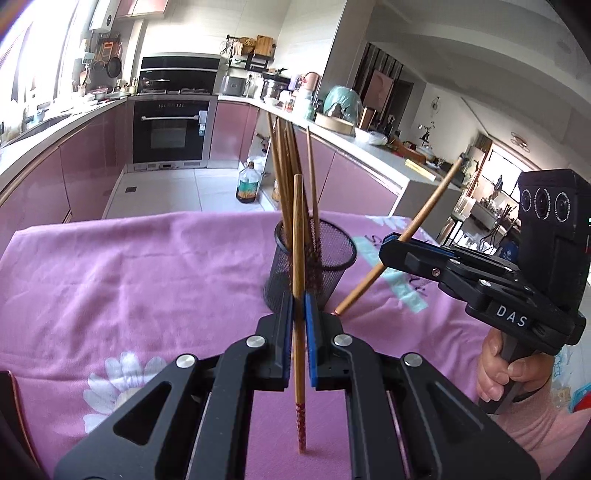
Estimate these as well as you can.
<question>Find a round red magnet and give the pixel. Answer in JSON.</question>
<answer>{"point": null}</answer>
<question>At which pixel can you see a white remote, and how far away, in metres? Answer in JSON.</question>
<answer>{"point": null, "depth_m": null}</answer>
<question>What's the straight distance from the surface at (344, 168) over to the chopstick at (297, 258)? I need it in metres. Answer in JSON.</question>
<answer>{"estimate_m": 0.897}</answer>
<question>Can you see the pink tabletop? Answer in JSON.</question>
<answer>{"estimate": true}</answer>
